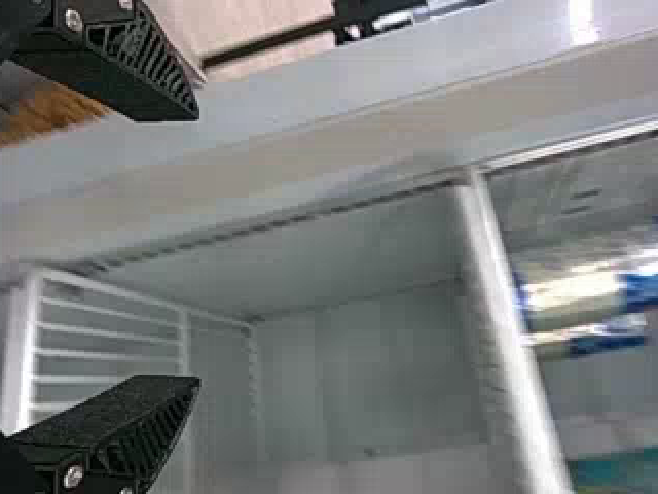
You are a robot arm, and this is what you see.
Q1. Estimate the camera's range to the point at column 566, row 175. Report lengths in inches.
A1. 11.6 inches

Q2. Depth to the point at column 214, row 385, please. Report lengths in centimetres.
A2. 50.3 centimetres

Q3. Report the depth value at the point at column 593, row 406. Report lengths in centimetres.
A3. 47.9 centimetres

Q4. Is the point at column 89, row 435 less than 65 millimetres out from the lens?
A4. no

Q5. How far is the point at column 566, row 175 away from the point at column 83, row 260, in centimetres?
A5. 33.8 centimetres

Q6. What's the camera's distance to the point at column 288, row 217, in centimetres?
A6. 30.0 centimetres

